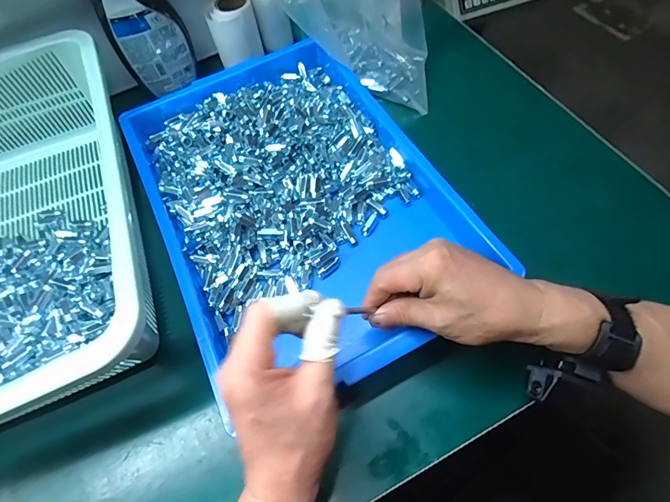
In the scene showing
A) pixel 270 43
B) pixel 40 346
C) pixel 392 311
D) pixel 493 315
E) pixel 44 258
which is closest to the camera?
pixel 493 315

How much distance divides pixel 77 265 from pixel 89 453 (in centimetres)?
18.6

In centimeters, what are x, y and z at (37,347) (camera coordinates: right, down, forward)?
(-28.5, 9.3, 37.7)

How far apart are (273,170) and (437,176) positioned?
18.3 centimetres

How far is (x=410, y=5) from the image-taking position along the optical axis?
1.566 ft

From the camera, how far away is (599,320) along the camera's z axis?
0.290 m

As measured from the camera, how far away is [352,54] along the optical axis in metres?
0.546

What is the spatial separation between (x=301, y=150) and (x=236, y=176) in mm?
81

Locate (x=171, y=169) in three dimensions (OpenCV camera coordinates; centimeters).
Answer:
(-19.2, -9.6, 46.4)

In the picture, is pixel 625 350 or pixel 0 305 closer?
pixel 625 350

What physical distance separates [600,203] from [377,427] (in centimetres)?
37.2

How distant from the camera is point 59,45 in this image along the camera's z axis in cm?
45.7

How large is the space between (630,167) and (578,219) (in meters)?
0.082

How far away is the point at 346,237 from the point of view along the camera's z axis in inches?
16.80

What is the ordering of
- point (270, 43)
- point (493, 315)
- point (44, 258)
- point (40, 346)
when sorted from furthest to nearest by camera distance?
point (270, 43)
point (44, 258)
point (40, 346)
point (493, 315)

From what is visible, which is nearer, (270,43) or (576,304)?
(576,304)

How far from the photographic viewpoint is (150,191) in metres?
0.440

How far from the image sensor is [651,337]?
11.79 inches

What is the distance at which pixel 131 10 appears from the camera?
18.47 inches

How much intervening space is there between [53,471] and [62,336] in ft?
0.390

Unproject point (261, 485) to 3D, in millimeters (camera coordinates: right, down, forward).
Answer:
(-46, 146, 245)

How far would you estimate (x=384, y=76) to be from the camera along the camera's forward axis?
538mm

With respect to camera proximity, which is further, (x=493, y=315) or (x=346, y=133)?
(x=346, y=133)
